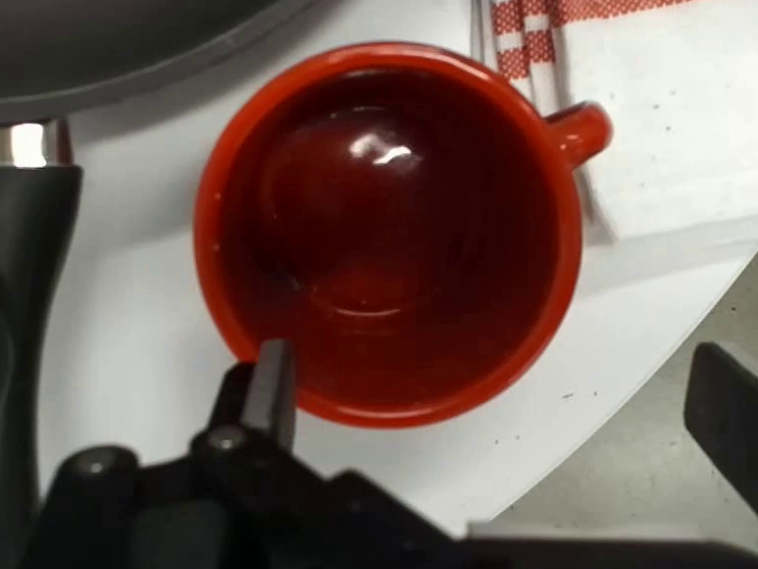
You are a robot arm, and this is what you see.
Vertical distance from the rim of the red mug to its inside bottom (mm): 74 mm
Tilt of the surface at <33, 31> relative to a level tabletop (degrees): 42 deg
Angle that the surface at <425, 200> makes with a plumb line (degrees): 82 deg
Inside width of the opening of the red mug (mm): 83 mm
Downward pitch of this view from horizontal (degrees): 79 deg
